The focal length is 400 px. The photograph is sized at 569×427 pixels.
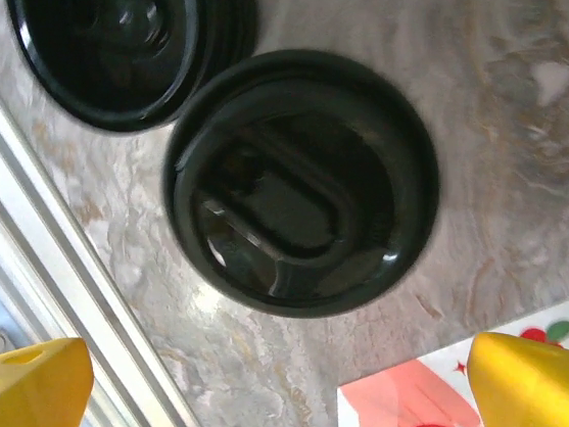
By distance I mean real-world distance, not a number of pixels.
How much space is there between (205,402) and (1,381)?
0.271 metres

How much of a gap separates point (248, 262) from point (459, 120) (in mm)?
156

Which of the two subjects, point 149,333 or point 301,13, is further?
point 149,333

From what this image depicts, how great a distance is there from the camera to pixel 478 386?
93mm

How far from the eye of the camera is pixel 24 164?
25.2 cm

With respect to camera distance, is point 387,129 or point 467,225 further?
point 467,225

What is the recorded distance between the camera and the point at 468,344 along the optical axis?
265 millimetres

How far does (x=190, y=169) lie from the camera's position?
107mm

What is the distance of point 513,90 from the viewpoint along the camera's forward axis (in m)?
0.209

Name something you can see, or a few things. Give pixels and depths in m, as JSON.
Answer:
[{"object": "loose black lid", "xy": [127, 36], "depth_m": 0.160}]

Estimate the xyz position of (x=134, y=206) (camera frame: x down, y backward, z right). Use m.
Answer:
(-0.004, -0.255, -0.097)

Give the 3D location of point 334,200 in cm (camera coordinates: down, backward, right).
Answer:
(-0.4, -11.2, 1.4)

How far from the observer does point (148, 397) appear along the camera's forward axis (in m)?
0.317

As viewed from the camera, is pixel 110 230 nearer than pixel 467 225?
No

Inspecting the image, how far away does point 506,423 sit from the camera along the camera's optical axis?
83mm

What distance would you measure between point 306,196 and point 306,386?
8.98 inches

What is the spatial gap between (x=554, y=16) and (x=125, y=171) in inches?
9.77

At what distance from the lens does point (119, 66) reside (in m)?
0.168
